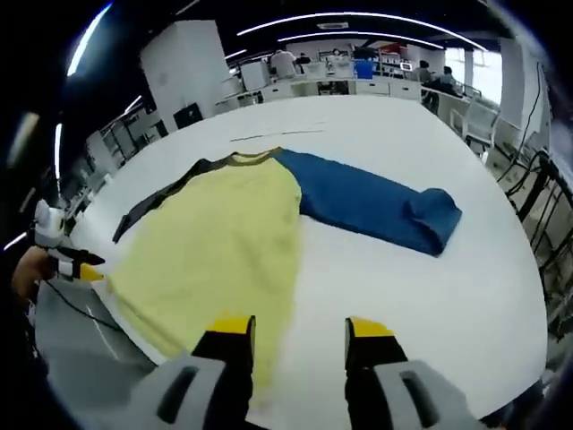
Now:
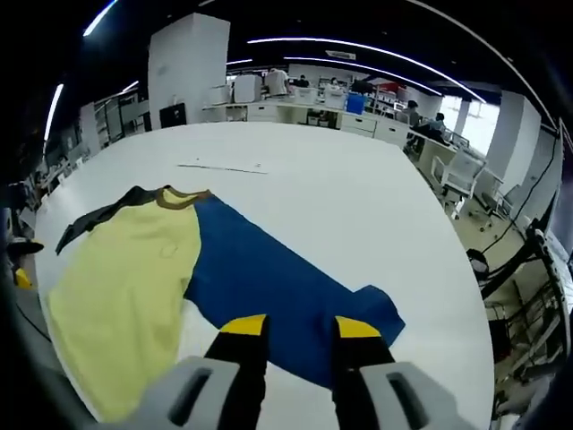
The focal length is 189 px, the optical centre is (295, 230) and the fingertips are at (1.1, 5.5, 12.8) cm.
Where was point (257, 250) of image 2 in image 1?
[344, 174]
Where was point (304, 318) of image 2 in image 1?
[394, 209]
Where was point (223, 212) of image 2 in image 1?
[301, 157]
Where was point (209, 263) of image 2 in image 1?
[310, 187]
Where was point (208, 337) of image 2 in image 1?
[329, 235]
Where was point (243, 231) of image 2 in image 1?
[326, 165]
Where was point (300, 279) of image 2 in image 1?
[382, 187]
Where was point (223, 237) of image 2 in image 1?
[312, 171]
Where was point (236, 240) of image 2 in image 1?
[324, 171]
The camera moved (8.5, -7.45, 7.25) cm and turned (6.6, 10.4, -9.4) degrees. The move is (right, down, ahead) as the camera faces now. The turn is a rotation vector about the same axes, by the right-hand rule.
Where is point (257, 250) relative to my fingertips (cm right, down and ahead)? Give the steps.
Same point in image 1: (344, 174)
Lens distortion: too large to triangulate
Depth ≈ 24.4 cm
Right of the camera ≈ -5.1 cm
Down from the camera ≈ 2.7 cm
From the fingertips = (right, down, depth) - fingertips = (-5.1, 2.7, 24.4) - (1.1, 5.5, 12.8) = (-6.2, -2.8, 11.6) cm
Between the fingers? no
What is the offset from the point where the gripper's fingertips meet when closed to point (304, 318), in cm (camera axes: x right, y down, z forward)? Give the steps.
Same point in image 1: (394, 209)
Lens distortion: too large to triangulate
Depth ≈ 18.2 cm
Right of the camera ≈ 0.9 cm
Down from the camera ≈ 9.2 cm
From the fingertips = (right, down, depth) - fingertips = (0.9, 9.2, 18.2) - (1.1, 5.5, 12.8) = (-0.2, 3.7, 5.4) cm
Between the fingers? no
